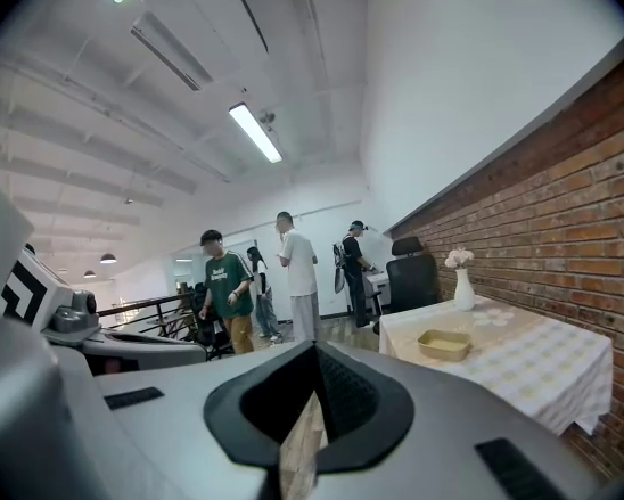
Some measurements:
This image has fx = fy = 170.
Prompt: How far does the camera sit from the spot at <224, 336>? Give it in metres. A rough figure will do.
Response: 2.07

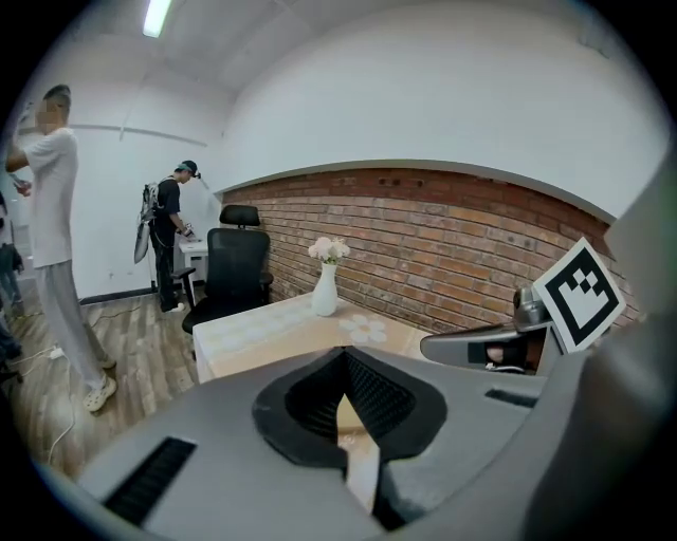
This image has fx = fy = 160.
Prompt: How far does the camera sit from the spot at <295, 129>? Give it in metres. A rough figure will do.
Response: 0.87

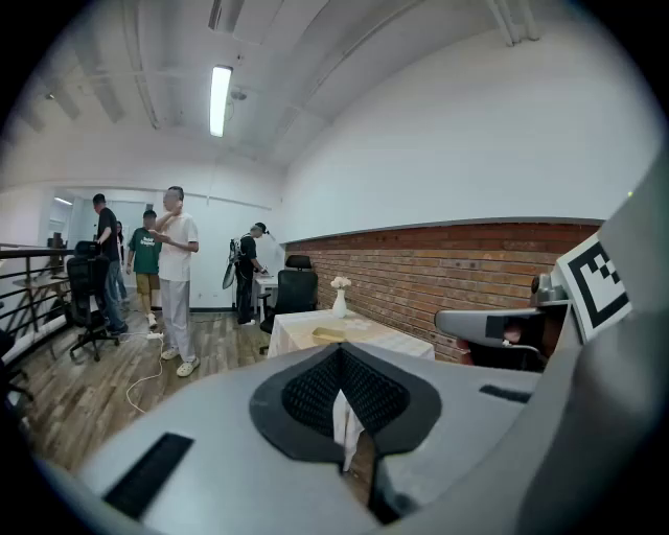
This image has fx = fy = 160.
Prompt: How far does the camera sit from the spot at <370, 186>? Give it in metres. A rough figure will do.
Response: 1.21

